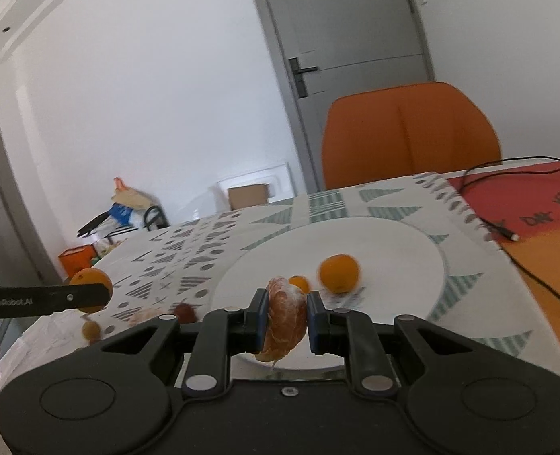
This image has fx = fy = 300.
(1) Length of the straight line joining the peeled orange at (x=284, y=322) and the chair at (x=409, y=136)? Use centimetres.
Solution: About 74.8cm.
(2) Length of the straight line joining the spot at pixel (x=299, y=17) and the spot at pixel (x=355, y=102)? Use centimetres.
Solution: About 106.5cm.
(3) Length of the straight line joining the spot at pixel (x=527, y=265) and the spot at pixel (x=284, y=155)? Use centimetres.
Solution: About 160.5cm.
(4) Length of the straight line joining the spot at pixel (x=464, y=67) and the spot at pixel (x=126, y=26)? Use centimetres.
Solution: About 201.6cm.
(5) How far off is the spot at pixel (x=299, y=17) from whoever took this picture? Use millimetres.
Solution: The spot at pixel (x=299, y=17) sits about 1375mm away.
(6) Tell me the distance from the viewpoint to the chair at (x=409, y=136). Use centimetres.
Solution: 72.0cm, roughly.
